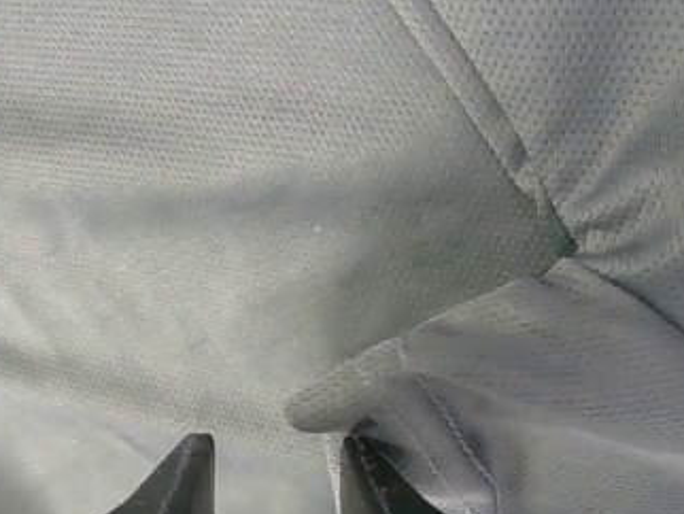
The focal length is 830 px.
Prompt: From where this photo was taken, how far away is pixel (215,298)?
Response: About 17.4 centimeters

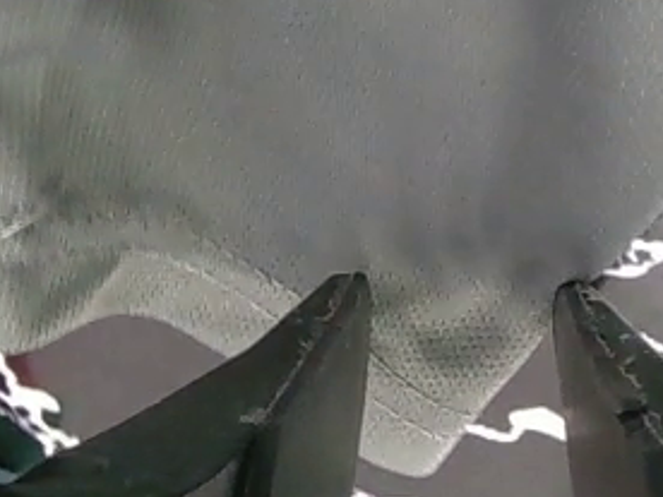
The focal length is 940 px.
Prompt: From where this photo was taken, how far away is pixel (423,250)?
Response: About 14.4 centimeters

